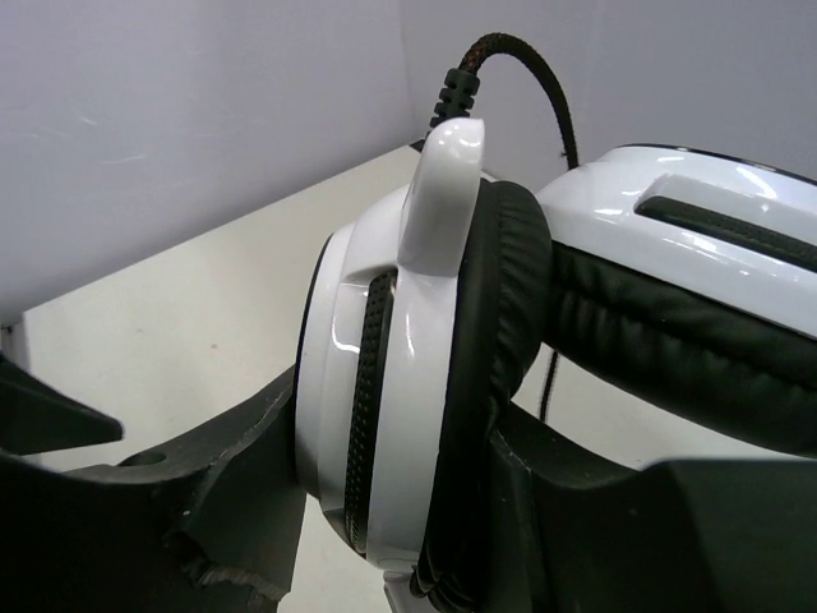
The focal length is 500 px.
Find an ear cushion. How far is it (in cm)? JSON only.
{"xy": [724, 369], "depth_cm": 9.3}
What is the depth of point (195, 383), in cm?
58.5
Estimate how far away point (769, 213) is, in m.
0.098
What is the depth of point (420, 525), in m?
0.097
